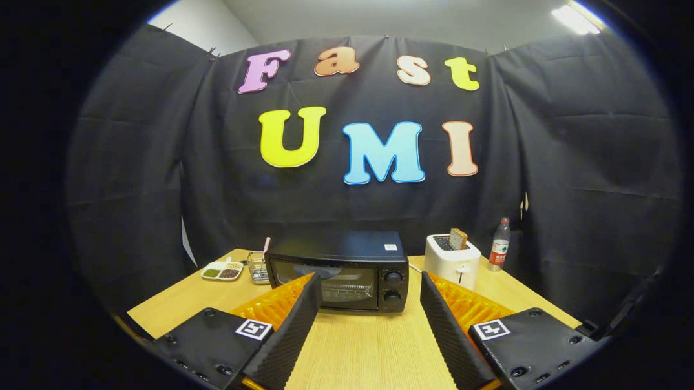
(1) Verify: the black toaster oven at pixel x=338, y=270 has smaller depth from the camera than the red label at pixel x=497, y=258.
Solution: yep
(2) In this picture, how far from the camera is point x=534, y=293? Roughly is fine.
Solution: approx. 34 cm
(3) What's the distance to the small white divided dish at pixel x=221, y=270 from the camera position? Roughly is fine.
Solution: approx. 59 cm
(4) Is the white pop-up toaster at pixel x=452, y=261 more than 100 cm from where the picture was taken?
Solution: nope
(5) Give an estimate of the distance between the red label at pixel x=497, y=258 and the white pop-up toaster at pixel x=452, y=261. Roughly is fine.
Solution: approx. 24 cm
